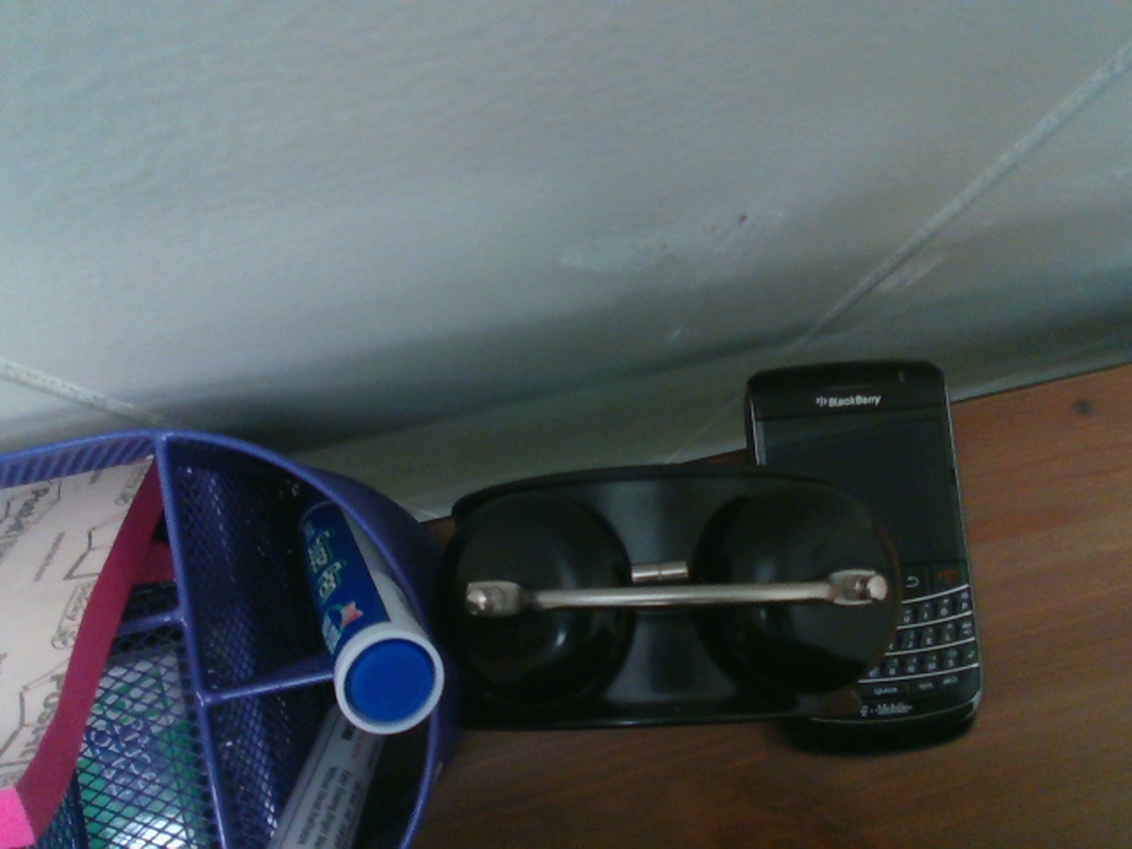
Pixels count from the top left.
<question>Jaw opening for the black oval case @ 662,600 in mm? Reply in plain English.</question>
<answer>About 51 mm.</answer>
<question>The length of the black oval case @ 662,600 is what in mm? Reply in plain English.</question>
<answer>It's about 90 mm long.</answer>
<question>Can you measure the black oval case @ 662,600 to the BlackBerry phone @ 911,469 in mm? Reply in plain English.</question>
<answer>Just about 138 mm.</answer>
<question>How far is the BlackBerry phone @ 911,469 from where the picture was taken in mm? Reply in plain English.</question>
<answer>Roughly 304 mm from the viewpoint.</answer>
